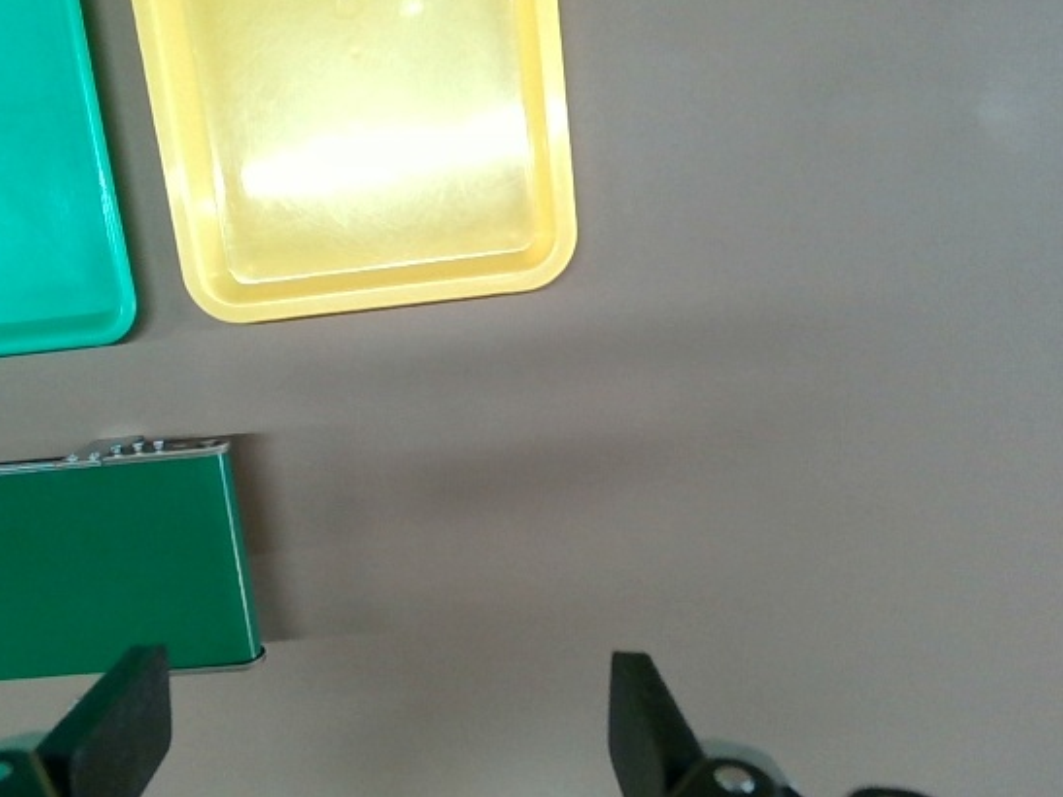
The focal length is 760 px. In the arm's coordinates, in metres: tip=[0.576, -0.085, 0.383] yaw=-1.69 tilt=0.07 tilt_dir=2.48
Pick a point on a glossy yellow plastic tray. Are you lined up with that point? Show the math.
Glossy yellow plastic tray: at (356, 90)
Where the gripper would land: (445, 384)
Error right in the picture ≈ -0.056 m
Error up in the picture ≈ 0.202 m
Picture right, in the arm's axes = (cos(yaw), sin(yaw)) = (cos(-1.69), sin(-1.69)) = (-0.119, -0.993)
Picture up, in the arm's axes = (-sin(yaw), cos(yaw)) = (0.993, -0.119)
Move = error right × picture right + error up × picture up = -0.056 × (-0.119, -0.993) + 0.202 × (0.993, -0.119) = (0.207, 0.032) m
New position = tip + move = (0.576, -0.085) + (0.207, 0.032) = (0.783, -0.053) m
Distance to move = √(0.207² + 0.032²) = 0.209 m
Lined up (within 0.02 m)? 0.209 ≥ 0.02, so no
